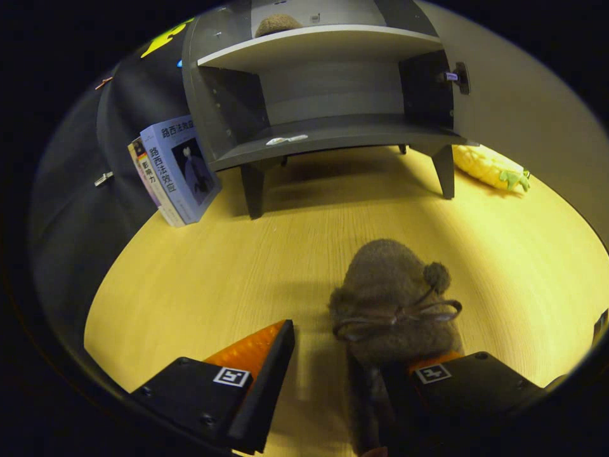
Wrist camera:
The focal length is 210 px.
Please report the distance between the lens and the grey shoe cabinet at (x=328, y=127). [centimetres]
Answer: About 28.9 centimeters
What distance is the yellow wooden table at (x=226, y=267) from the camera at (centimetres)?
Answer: About 27.5 centimeters
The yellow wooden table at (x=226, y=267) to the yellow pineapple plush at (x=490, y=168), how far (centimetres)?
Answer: About 48.8 centimeters
